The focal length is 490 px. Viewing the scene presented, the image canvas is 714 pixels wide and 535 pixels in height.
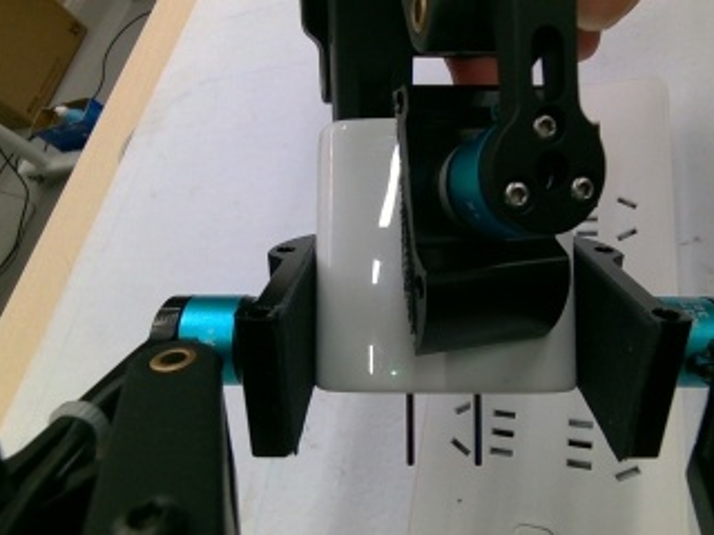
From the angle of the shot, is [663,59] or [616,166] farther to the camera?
[663,59]

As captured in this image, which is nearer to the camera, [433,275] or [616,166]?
[433,275]

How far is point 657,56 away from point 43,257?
0.454 meters

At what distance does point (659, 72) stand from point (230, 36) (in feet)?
1.047

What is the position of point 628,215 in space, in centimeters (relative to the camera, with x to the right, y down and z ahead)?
(10.4, -2.0, 17.7)

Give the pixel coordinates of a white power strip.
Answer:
(594,444)

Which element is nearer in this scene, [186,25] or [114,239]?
[114,239]

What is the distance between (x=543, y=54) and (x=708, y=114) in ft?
0.600

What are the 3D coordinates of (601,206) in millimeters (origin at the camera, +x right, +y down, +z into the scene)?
(96, -24, 183)

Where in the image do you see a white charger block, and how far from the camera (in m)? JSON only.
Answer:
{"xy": [364, 268], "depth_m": 0.080}

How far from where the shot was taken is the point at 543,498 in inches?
5.95

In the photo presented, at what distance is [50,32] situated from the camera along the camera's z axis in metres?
2.148

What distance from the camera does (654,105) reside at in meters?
0.190

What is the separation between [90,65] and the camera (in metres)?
2.189

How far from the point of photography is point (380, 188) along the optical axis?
8.3cm

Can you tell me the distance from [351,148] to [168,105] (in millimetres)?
361

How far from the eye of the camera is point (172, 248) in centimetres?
32.2

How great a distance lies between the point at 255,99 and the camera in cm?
35.2

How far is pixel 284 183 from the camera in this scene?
0.997ft
